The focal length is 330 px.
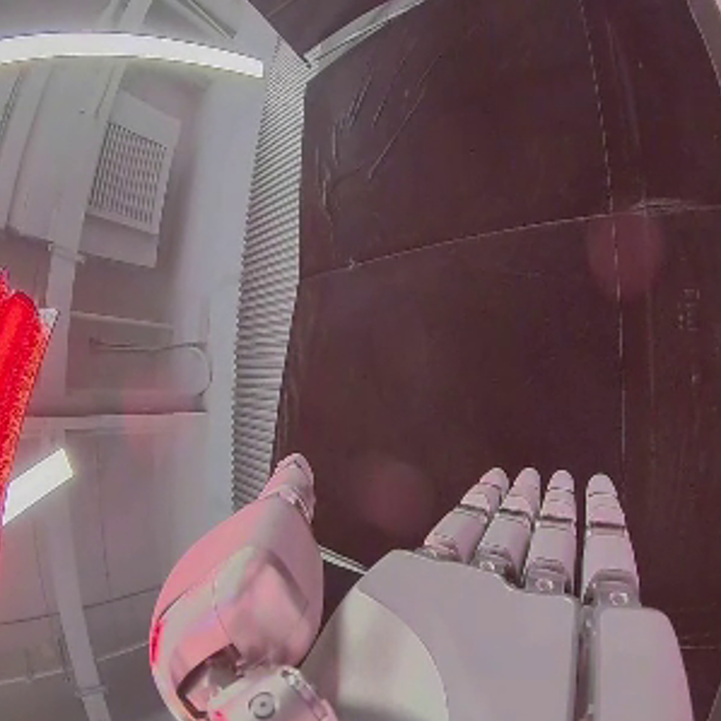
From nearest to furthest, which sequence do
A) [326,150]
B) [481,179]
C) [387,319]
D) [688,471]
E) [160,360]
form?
[688,471] → [481,179] → [387,319] → [326,150] → [160,360]

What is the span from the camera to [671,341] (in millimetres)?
504

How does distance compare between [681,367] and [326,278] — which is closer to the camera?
[681,367]

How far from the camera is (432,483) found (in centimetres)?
81.3

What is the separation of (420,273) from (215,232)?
53.55 inches

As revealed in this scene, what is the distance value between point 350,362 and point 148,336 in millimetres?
1236

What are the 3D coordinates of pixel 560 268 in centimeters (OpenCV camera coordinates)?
(45.8, -17.5, 65.5)

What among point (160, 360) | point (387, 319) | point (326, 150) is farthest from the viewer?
point (160, 360)

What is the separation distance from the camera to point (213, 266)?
1.692m

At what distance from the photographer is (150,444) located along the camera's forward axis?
1.552 meters

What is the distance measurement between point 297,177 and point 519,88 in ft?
2.829

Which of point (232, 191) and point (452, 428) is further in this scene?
point (232, 191)

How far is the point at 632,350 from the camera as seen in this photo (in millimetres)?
555

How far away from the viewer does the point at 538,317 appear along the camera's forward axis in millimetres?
682

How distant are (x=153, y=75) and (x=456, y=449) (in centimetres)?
228.0

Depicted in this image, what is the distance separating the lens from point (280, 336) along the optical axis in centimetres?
123.0

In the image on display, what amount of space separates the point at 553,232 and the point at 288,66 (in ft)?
4.832

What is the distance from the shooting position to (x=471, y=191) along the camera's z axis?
0.793 m

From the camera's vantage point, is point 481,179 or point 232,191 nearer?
point 481,179

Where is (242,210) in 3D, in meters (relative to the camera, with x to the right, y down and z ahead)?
(-0.616, -0.609, 1.583)

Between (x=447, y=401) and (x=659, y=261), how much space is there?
58.4 cm

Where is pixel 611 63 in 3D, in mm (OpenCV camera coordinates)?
(618, -629, 553)

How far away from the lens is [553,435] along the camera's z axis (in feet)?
2.126
